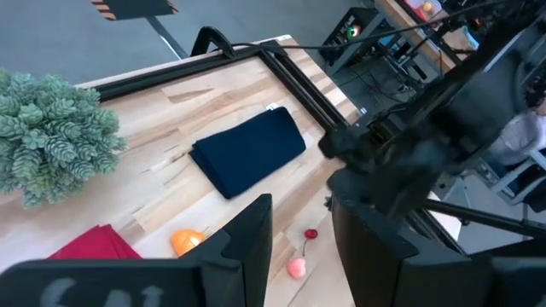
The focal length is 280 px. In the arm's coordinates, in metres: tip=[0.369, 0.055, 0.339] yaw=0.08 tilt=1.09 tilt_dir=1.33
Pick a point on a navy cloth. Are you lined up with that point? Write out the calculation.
Navy cloth: pixel (241, 153)
Where the gripper would land if it went straight down: below the picture
Error right in the picture ≈ 0.098 m
Error up in the picture ≈ 0.274 m
Picture right, in the arm's axes = (cos(yaw), sin(yaw)) = (cos(0.08), sin(0.08)) = (0.997, 0.080)
Picture up, in the arm's axes = (-sin(yaw), cos(yaw)) = (-0.080, 0.997)
Move = error right × picture right + error up × picture up = 0.098 × (0.997, 0.080) + 0.274 × (-0.080, 0.997) = (0.076, 0.281) m
Target = tip + move = (0.369, 0.055) + (0.076, 0.281) = (0.445, 0.336) m
Length of the move = √(0.076² + 0.281²) = 0.291 m
Lined up (within 0.02 m)? 0.291 ≥ 0.02, so no
